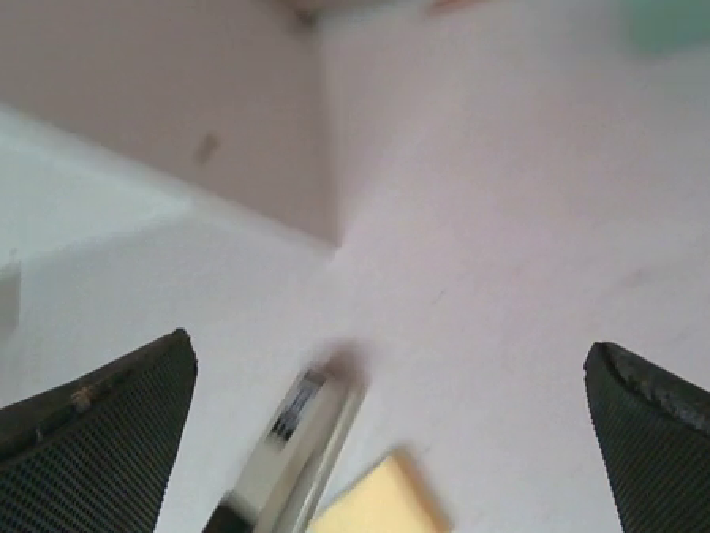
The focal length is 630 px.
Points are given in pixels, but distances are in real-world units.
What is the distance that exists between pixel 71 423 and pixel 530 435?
264mm

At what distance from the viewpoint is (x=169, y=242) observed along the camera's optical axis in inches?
18.68

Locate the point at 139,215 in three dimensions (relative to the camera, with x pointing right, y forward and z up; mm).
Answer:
(-105, 315, 25)

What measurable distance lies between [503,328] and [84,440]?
0.865 ft

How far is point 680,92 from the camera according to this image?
31.0 cm

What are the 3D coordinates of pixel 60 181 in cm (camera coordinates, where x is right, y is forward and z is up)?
(-15.9, 34.9, 4.6)

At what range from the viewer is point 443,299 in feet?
1.16

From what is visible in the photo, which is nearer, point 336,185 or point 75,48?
point 75,48

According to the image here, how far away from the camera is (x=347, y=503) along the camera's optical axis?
0.35 metres

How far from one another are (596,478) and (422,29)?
0.929 ft

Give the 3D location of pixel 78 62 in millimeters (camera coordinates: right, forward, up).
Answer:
(-108, 253, 80)

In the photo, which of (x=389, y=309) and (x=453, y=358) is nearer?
(x=453, y=358)

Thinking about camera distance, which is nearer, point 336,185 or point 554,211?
point 554,211

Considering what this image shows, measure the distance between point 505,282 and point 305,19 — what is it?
0.23 meters

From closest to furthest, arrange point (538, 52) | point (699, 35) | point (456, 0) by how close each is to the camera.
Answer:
1. point (699, 35)
2. point (538, 52)
3. point (456, 0)

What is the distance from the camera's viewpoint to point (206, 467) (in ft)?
1.36

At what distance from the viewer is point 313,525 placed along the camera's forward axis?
14.32 inches

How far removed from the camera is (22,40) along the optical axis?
0.23 metres

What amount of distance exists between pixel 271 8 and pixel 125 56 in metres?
0.14

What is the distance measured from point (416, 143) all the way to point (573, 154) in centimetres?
9.6

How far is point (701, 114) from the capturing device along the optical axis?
0.994ft

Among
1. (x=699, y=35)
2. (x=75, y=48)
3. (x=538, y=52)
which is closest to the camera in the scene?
(x=75, y=48)

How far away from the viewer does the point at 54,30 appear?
0.24 m
